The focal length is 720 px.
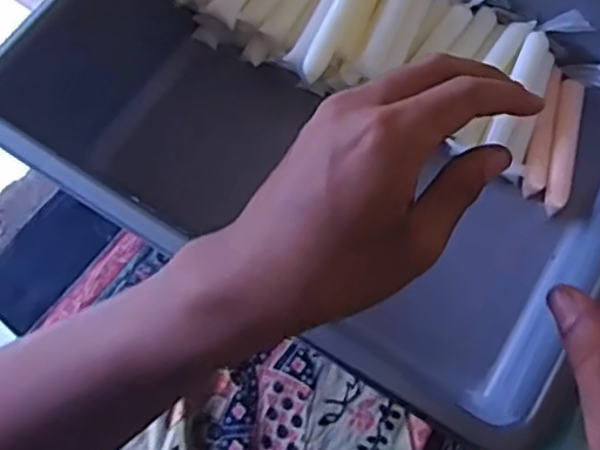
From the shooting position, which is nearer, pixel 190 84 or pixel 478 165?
pixel 478 165

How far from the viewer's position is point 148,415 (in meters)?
0.361

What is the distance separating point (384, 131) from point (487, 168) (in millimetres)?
65

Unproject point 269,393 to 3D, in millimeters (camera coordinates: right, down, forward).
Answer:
(-17, 107, 490)

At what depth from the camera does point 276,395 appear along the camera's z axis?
48.9cm

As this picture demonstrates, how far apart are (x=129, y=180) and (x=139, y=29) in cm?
11.7

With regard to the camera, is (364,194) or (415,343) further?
(415,343)

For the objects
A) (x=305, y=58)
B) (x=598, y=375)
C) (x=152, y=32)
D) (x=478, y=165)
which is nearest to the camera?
(x=598, y=375)

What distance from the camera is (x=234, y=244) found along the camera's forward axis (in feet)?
0.997

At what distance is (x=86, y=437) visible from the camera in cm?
35.1

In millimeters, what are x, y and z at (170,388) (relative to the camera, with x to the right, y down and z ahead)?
(-54, 69, 332)

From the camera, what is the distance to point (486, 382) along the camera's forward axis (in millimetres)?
459

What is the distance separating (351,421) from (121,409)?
18.3 cm

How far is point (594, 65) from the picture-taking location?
49.3 centimetres

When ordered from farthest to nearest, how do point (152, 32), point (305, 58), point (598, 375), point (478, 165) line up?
point (152, 32) → point (305, 58) → point (478, 165) → point (598, 375)

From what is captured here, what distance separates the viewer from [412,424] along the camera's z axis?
46.8 cm

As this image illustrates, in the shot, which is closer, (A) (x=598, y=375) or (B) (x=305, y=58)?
(A) (x=598, y=375)

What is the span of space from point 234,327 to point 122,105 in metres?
0.300

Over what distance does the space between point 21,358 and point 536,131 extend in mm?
350

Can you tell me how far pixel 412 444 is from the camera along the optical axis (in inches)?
18.26

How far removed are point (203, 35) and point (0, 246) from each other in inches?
8.22

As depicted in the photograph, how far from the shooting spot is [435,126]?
0.281m

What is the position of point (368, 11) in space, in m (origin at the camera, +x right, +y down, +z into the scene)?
(0.048, -0.152, 0.494)
